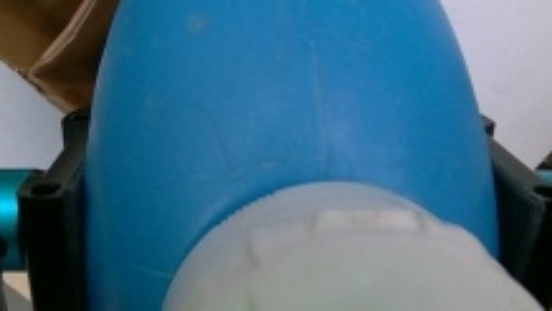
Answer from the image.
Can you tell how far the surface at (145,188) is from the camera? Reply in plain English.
Measured from the camera, the surface at (145,188) is 3.1 in away.

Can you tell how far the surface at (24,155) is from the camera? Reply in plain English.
Measured from the camera, the surface at (24,155) is 16.3 in away.

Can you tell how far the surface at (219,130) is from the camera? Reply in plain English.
Measured from the camera, the surface at (219,130) is 3.1 in away.

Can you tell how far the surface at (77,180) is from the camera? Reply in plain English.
Measured from the camera, the surface at (77,180) is 3.5 in away.

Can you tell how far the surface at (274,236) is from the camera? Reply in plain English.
Measured from the camera, the surface at (274,236) is 2.5 in away.

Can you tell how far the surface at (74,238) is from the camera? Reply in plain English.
Measured from the camera, the surface at (74,238) is 3.3 in away.

